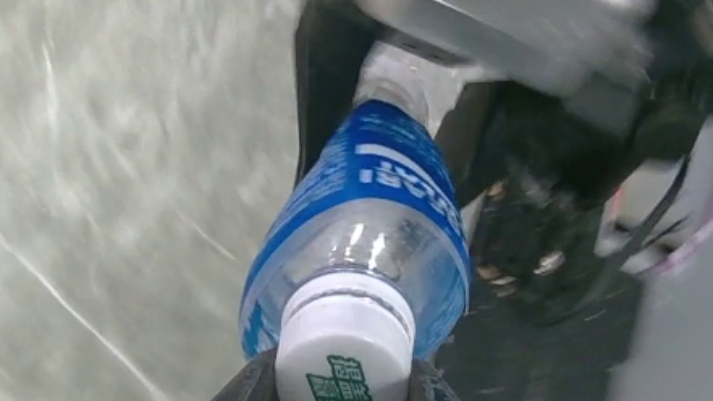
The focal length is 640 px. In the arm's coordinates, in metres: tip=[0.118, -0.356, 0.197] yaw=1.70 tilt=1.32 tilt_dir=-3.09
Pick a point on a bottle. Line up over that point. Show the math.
Bottle: at (356, 287)
Spot straight below the gripper: (349, 370)
Error right in the image ≈ -0.004 m
Error up in the image ≈ 0.013 m
Image right, in the arm's axes = (cos(yaw), sin(yaw)) = (cos(1.70), sin(1.70)) = (-0.129, 0.992)
Image up, in the arm's axes = (-sin(yaw), cos(yaw)) = (-0.992, -0.129)
Move = error right × image right + error up × image up = -0.004 × (-0.129, 0.992) + 0.013 × (-0.992, -0.129) = (-0.012, -0.006) m
Target = tip + move = (0.118, -0.356) + (-0.012, -0.006) = (0.106, -0.362) m
Distance to move = √((-0.012)² + (-0.006)²) = 0.013 m
Lined up to begin with (within 0.02 m)? 0.013 < 0.02, so yes
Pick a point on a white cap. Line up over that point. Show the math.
White cap: at (350, 327)
Spot straight below the gripper: (349, 370)
Error right in the image ≈ -0.007 m
Error up in the image ≈ 0.001 m
Image right, in the arm's axes = (cos(yaw), sin(yaw)) = (cos(1.70), sin(1.70)) = (-0.129, 0.992)
Image up, in the arm's axes = (-sin(yaw), cos(yaw)) = (-0.992, -0.129)
Move = error right × image right + error up × image up = -0.007 × (-0.129, 0.992) + 0.001 × (-0.992, -0.129) = (0.000, -0.007) m
Target = tip + move = (0.118, -0.356) + (0.000, -0.007) = (0.118, -0.363) m
Distance to move = √(0.000² + (-0.007)²) = 0.007 m
Lined up to begin with (within 0.02 m)? 0.007 < 0.02, so yes
